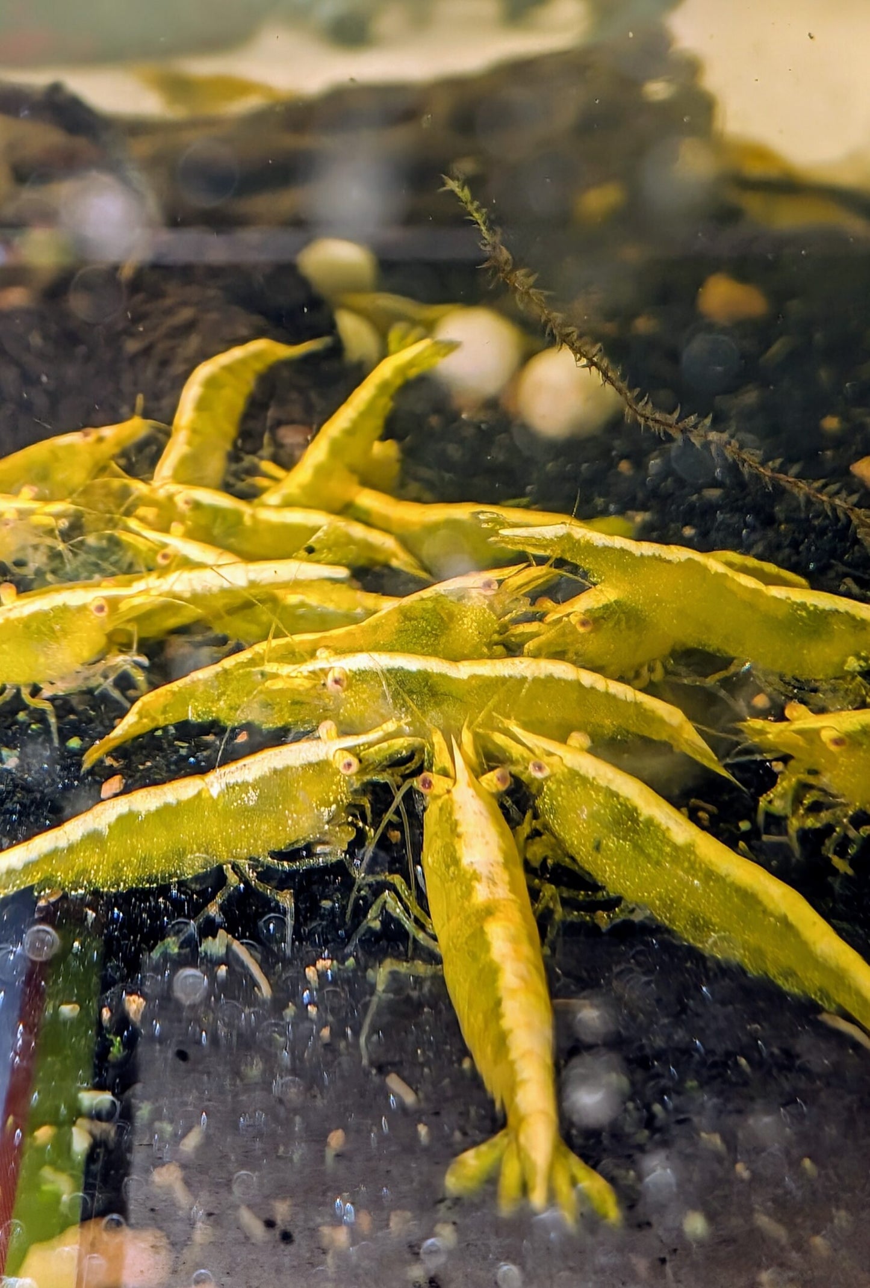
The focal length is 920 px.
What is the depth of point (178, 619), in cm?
5.2
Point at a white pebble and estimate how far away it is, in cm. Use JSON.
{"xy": [563, 397], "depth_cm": 5.9}
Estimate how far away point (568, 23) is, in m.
0.065
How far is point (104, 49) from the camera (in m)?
0.069
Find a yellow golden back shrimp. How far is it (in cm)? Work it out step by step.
Position in the image: (499, 993)
Edge pixels: (453, 746), (545, 1206)
Apparent span = sqrt((545 - 453)^2 + (1206 - 746)^2) = 469 px
Actual span ≈ 2.0 cm
Distance from the camera = focal length * actual span / apparent span = 920 * 2.0 / 469 = 3.9 cm
